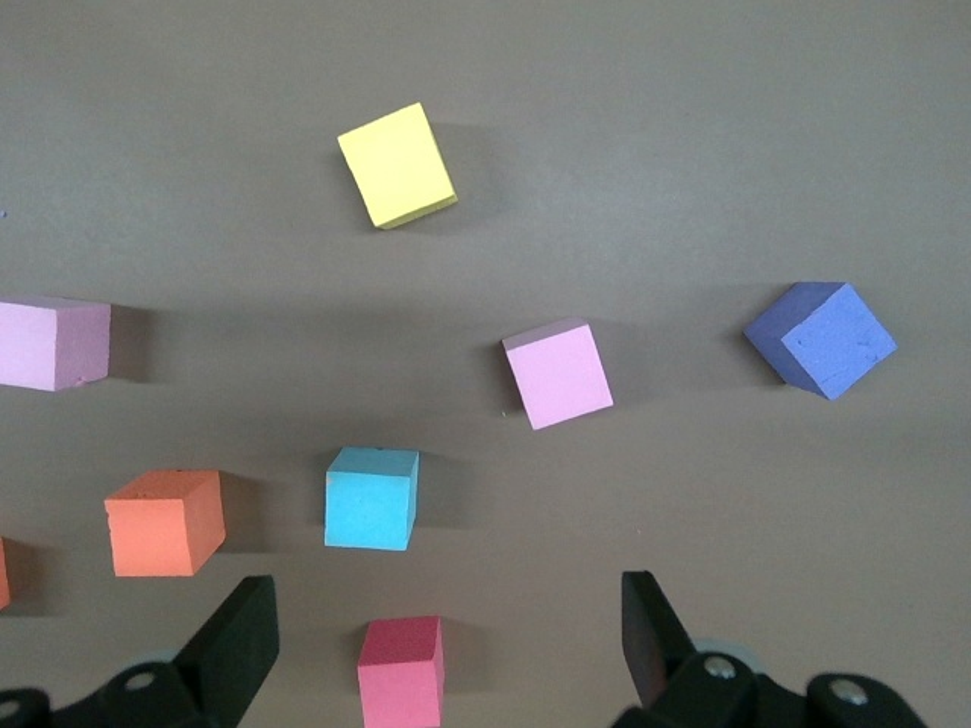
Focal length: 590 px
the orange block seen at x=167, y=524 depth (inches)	16.9
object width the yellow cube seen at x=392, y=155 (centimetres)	5.7
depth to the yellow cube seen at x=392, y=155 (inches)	15.1
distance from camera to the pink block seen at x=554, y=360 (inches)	15.9
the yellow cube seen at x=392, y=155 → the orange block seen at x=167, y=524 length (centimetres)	31.1
